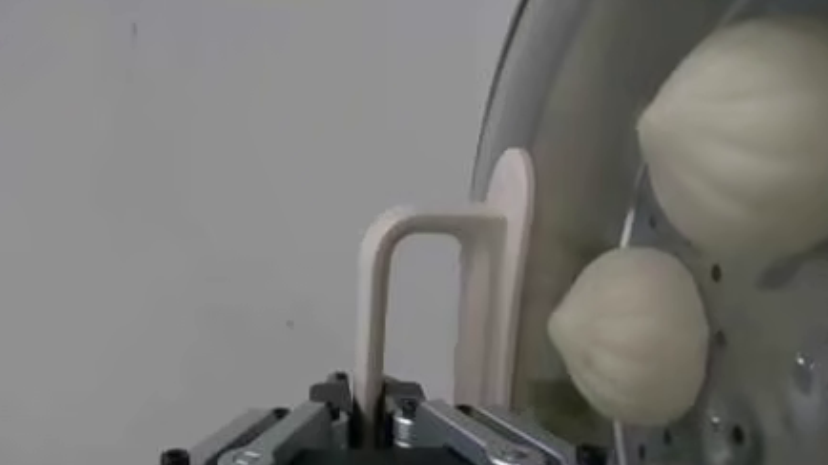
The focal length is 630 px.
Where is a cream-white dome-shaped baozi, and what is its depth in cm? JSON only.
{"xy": [764, 119], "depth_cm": 18.4}
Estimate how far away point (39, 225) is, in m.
0.512
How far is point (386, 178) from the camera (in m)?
0.506
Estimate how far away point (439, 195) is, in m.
0.507
